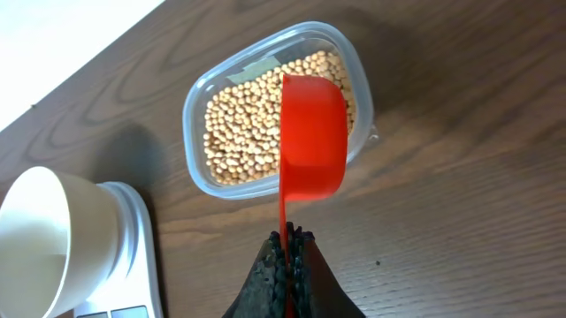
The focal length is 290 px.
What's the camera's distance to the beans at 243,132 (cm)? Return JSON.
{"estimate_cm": 25.3}
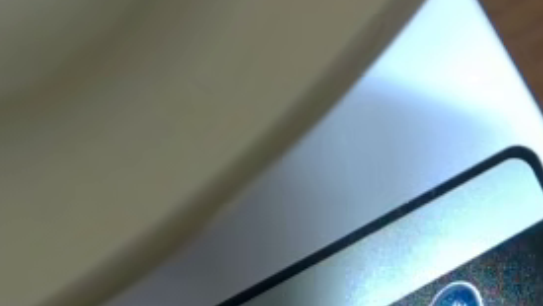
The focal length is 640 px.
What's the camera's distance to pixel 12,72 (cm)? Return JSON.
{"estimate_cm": 10.0}
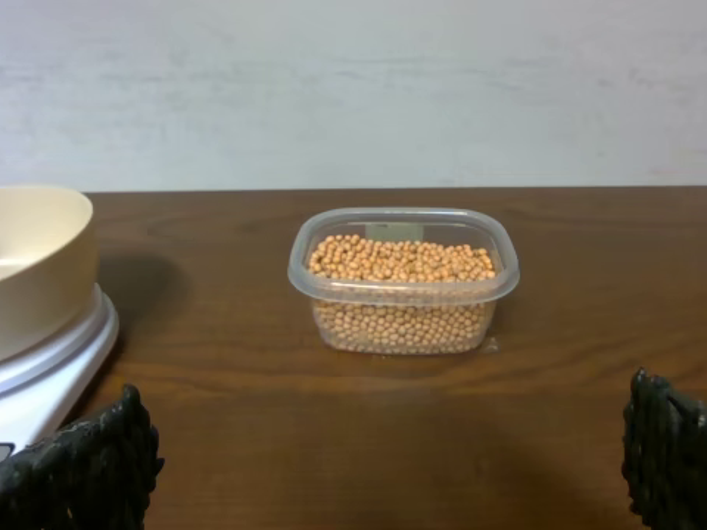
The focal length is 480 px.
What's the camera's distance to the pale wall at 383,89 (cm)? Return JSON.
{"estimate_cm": 54.7}
